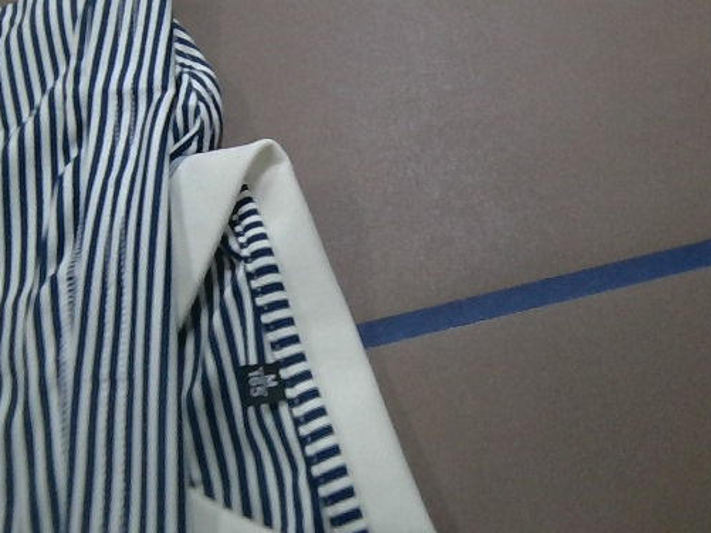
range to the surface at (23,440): 20.8 centimeters
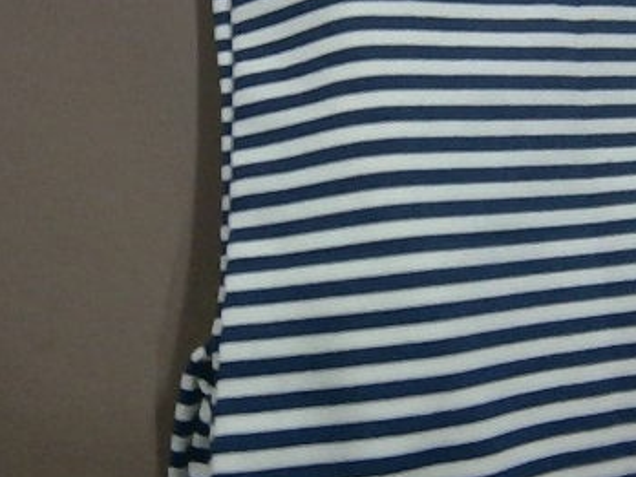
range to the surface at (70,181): 17.2 centimeters
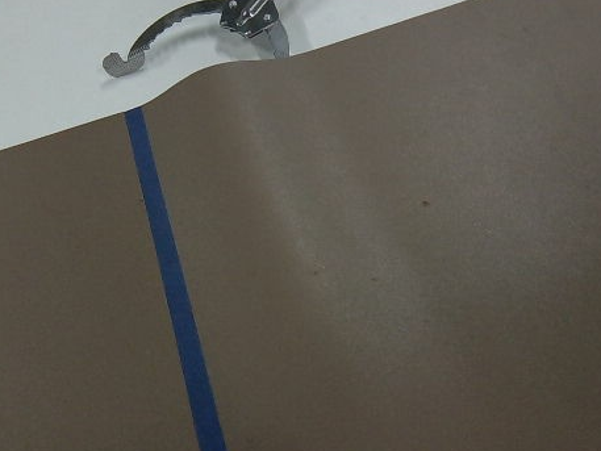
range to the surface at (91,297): 27.7 centimeters
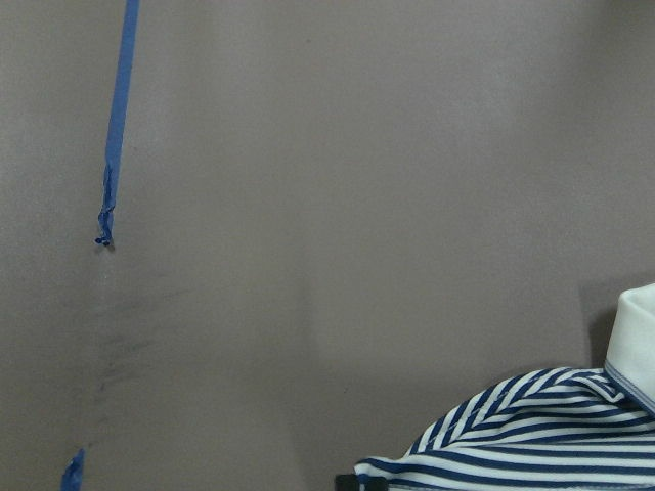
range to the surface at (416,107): 29.4 centimeters
